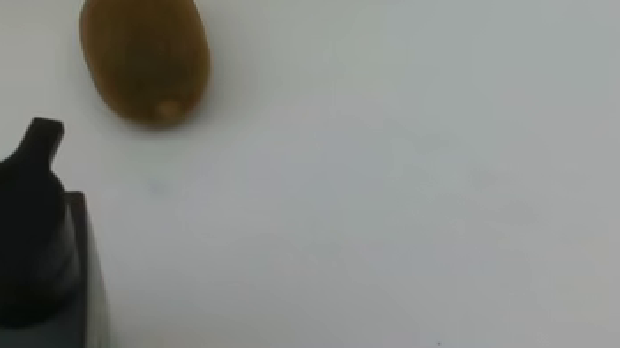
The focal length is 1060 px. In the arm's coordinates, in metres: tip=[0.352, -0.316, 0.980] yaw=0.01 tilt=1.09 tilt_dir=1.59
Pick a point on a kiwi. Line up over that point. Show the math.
Kiwi: at (147, 52)
Spot straight below the gripper: below the image
Offset right in the image: about -0.058 m
Offset up in the image: about 0.224 m
Image right, in the arm's axes = (cos(yaw), sin(yaw)) = (cos(0.01), sin(0.01)) = (1.000, 0.010)
Image up, in the arm's axes = (-sin(yaw), cos(yaw)) = (-0.010, 1.000)
Move = offset right * image right + offset up * image up = -0.058 * (1.000, 0.010) + 0.224 * (-0.010, 1.000) = (-0.060, 0.223) m
New position = tip + move = (0.352, -0.316) + (-0.060, 0.223) = (0.292, -0.093) m
Distance to move = sqrt((-0.060)^2 + 0.223^2) = 0.231 m
Already lined up (within 0.02 m)? 0.231 >= 0.02, so no
